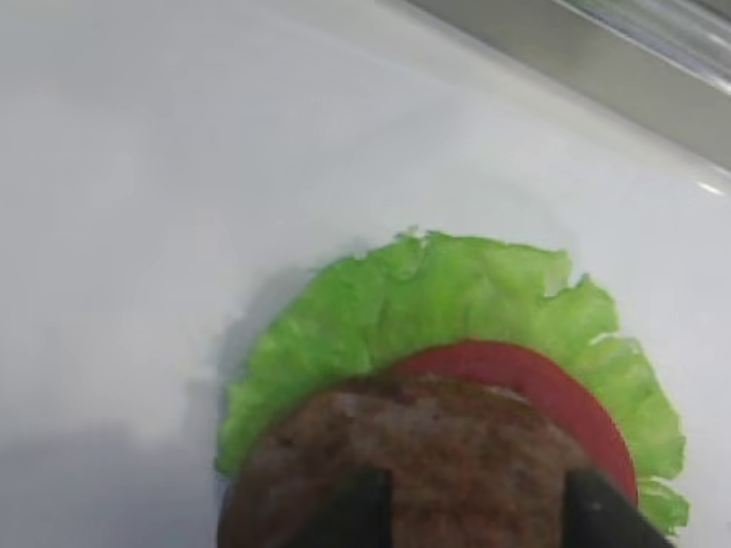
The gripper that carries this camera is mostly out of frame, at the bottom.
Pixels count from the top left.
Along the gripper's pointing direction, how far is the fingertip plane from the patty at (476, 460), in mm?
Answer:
25 mm.
